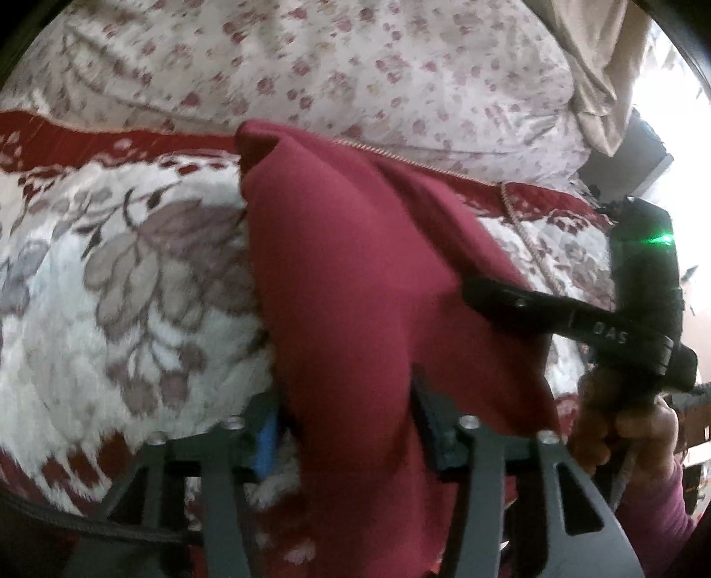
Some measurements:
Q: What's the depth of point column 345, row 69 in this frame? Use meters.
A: About 0.312 m.
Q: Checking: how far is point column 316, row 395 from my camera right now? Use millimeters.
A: About 99 mm.
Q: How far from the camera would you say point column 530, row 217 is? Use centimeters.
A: About 45.8 cm.
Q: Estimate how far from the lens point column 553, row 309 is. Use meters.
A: About 0.115 m.
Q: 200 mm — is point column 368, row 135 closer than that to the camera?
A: No.
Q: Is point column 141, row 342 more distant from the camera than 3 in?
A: Yes.
